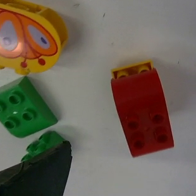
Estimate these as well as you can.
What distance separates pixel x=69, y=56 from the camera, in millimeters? 202
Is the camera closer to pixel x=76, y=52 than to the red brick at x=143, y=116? no
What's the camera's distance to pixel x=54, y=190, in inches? 4.9
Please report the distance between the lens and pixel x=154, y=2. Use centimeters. 18.1
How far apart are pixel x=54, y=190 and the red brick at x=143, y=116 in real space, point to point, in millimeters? 69
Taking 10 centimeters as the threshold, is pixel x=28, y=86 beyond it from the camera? yes
